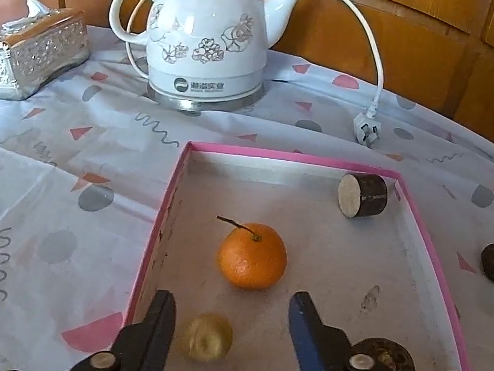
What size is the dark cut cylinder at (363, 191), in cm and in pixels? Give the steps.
Physical size ≈ 3.3 cm
Edge pixels: (363, 173), (363, 217)
Size in pixels = 217 - 173 = 44 px
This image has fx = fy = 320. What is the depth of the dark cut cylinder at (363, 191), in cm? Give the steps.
Depth = focal length · physical size / size in pixels = 320 · 3.3 / 44 = 24.0 cm
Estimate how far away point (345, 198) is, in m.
0.241
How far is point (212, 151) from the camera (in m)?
0.255
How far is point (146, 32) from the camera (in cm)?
33.7
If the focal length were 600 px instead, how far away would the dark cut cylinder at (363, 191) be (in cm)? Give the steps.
Depth = focal length · physical size / size in pixels = 600 · 3.3 / 44 = 45.0 cm
